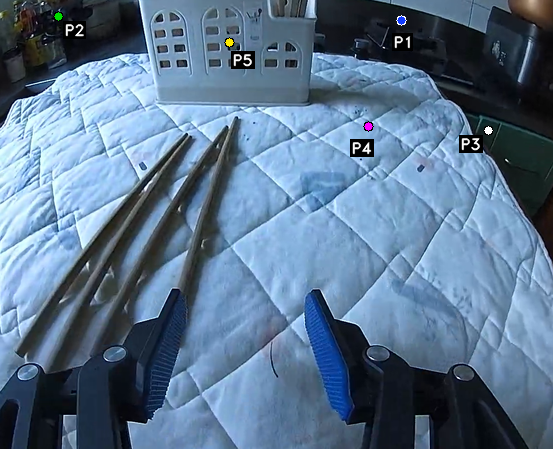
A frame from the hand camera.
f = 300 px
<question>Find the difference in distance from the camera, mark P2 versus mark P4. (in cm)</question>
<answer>26.2 cm.</answer>
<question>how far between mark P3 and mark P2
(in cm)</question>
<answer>121.0 cm.</answer>
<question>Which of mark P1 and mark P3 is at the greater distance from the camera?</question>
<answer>Mark P1.</answer>
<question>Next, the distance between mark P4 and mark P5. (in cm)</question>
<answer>17.4 cm.</answer>
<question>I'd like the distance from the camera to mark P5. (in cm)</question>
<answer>27.8 cm.</answer>
